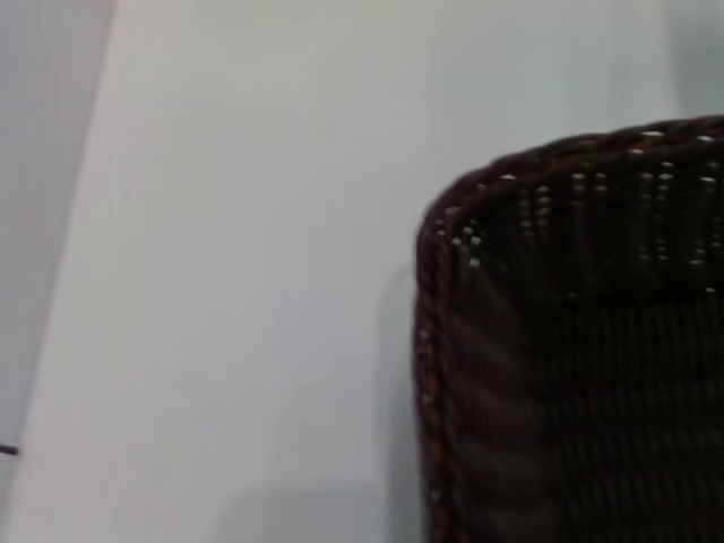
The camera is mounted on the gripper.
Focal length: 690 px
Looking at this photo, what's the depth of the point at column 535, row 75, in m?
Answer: Roughly 0.396 meters.
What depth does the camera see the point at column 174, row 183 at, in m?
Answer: Roughly 0.423 meters.
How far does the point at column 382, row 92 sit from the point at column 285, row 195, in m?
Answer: Roughly 0.085 meters.
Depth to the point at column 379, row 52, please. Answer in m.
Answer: Roughly 0.419 meters.
